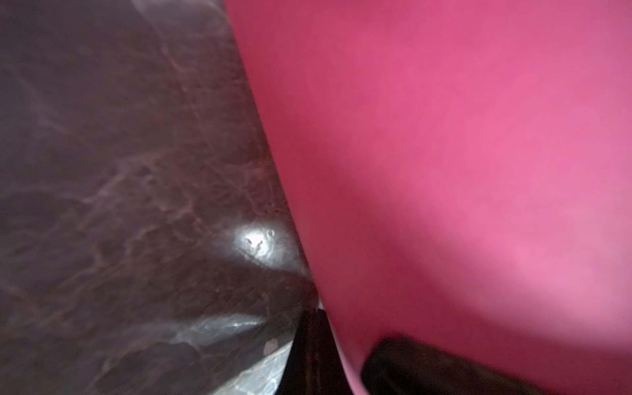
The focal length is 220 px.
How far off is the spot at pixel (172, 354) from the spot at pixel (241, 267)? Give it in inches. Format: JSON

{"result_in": 1.2}

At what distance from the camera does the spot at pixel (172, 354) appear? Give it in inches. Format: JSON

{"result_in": 2.6}

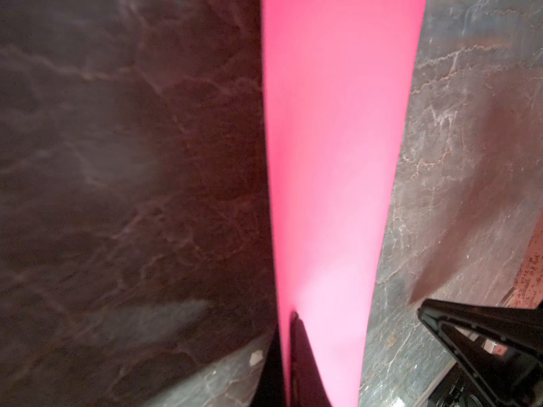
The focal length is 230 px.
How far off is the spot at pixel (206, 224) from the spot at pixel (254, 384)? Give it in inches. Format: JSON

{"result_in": 3.2}

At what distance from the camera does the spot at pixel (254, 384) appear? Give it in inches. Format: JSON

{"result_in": 4.2}

